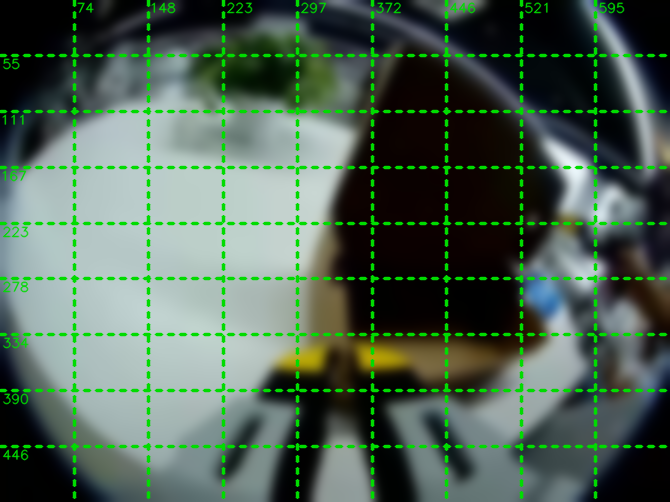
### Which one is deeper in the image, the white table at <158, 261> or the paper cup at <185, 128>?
The paper cup

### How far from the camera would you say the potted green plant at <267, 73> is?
32.2 cm

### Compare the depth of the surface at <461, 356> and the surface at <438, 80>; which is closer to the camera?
The surface at <438, 80>

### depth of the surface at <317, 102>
48.5 cm

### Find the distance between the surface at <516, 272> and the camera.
25.3 cm

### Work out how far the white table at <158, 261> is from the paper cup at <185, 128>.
35.8 cm

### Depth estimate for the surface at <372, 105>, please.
13.6 cm

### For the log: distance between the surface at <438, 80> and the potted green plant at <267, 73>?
37.2 cm

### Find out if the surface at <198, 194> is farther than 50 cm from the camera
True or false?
False

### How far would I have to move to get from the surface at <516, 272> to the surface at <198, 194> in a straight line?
49.7 cm

